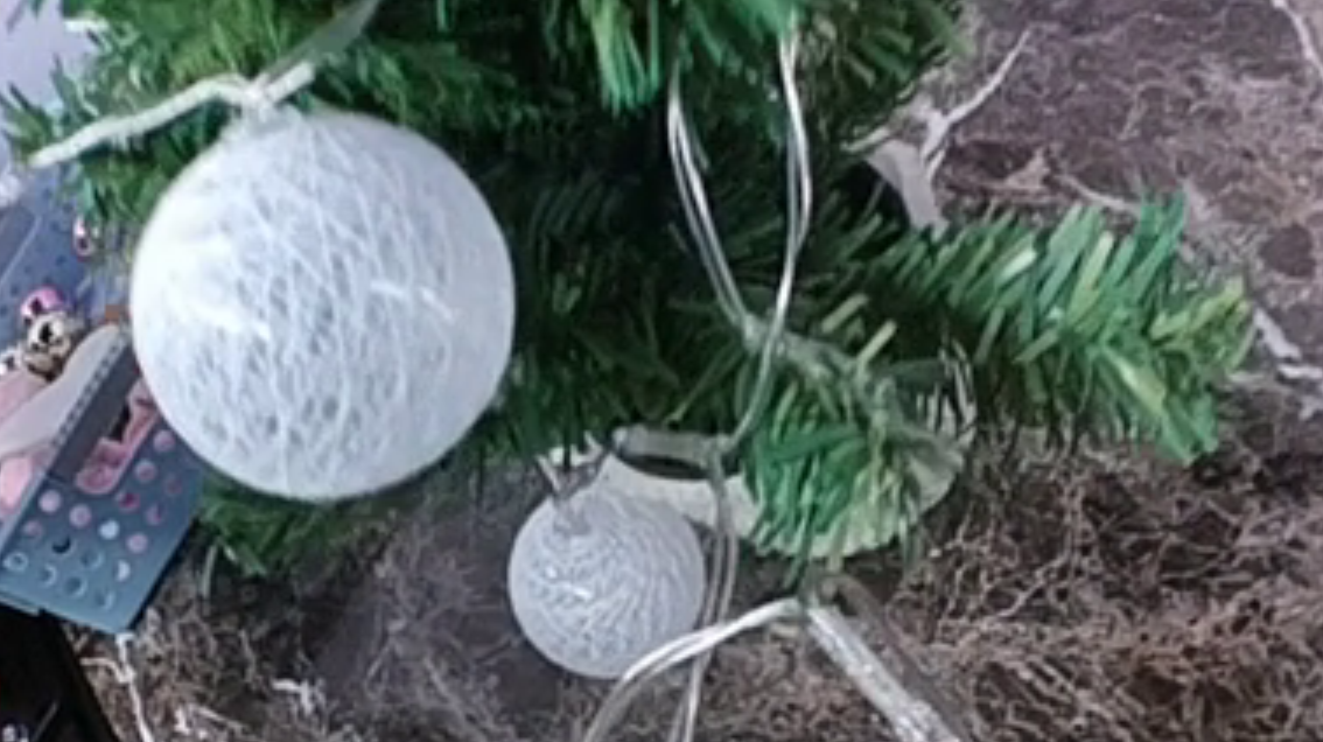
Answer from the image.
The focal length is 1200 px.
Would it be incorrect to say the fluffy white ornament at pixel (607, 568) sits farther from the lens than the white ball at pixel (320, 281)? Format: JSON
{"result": "no"}
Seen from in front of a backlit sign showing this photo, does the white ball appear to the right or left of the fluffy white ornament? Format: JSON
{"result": "left"}
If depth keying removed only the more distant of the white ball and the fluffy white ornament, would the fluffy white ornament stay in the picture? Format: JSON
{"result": "no"}
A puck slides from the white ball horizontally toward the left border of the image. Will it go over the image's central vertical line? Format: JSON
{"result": "no"}
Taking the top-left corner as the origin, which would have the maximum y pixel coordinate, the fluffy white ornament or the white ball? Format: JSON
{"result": "the fluffy white ornament"}
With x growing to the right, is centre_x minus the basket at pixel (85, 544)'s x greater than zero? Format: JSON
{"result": "yes"}
